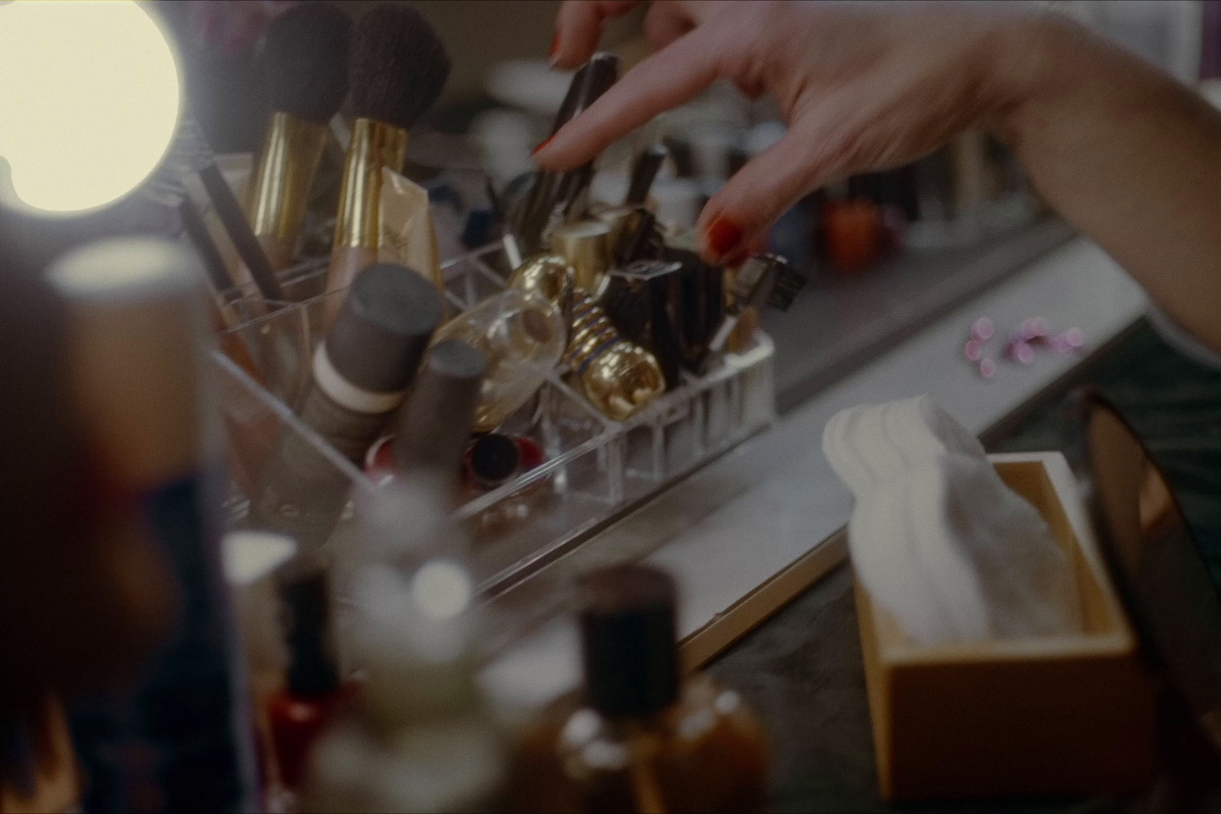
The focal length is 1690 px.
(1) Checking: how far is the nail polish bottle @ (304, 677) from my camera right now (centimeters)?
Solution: Around 48.9cm.
